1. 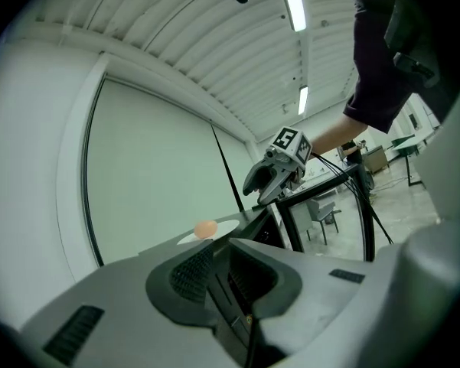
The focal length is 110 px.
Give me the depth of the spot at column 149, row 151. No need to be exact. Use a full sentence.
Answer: Judging by eye, the spot at column 149, row 151 is 30in from the camera.
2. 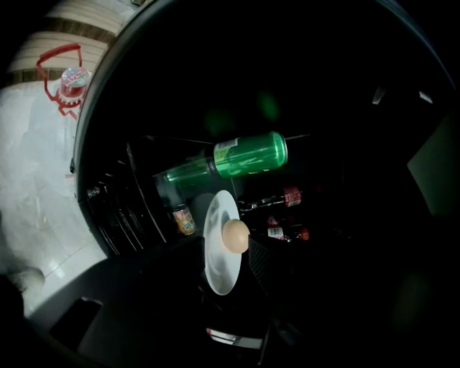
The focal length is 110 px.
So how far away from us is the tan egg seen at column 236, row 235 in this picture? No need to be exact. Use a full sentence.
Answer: In camera coordinates, the tan egg seen at column 236, row 235 has a depth of 6in.
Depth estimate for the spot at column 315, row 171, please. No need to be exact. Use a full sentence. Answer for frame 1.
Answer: The distance from the camera to the spot at column 315, row 171 is 123in.
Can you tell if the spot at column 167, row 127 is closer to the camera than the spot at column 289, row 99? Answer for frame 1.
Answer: yes
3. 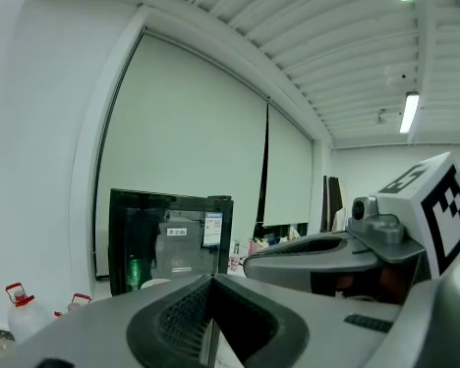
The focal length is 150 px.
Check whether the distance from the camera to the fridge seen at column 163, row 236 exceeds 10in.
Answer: yes
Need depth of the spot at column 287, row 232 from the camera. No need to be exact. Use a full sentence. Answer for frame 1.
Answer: The depth of the spot at column 287, row 232 is 15in.
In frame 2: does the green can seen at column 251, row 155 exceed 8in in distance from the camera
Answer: no
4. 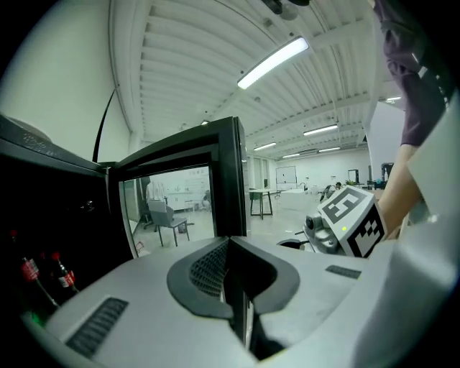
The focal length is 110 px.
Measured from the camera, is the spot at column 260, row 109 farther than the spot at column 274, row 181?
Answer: no
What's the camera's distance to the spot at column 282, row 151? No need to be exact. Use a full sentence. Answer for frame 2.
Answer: The range from the camera to the spot at column 282, row 151 is 6in.
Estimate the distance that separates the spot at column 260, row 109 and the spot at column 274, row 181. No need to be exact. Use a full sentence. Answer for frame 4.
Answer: The distance of the spot at column 260, row 109 from the spot at column 274, row 181 is about 101in.
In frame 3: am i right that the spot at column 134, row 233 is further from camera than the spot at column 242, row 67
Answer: no
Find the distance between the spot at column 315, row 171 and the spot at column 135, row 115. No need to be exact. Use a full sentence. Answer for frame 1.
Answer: The spot at column 315, row 171 and the spot at column 135, row 115 sit about 166in from each other.
